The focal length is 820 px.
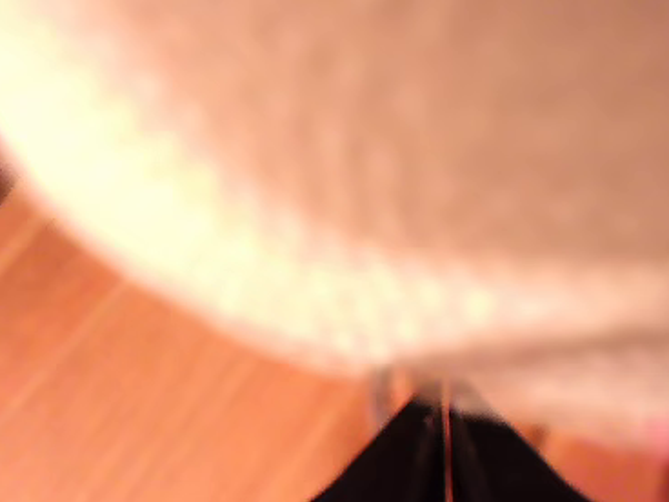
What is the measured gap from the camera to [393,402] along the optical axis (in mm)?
215

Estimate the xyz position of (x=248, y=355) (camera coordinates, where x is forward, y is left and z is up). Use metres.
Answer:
(0.241, 0.025, -0.030)

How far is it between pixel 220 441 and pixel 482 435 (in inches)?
5.40

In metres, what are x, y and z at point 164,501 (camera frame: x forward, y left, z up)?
(0.231, 0.045, -0.068)

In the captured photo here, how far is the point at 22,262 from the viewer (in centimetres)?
29.5

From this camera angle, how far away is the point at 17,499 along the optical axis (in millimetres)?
251

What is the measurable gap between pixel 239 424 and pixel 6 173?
150 millimetres

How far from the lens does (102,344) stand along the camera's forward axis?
0.265m

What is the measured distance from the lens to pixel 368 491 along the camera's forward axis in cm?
9.5

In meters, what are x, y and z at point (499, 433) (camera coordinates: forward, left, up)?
(0.109, -0.022, -0.024)

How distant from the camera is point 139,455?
241 millimetres

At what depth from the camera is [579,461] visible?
0.618ft

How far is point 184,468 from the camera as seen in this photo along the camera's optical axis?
0.233 m

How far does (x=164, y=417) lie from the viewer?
0.798 ft
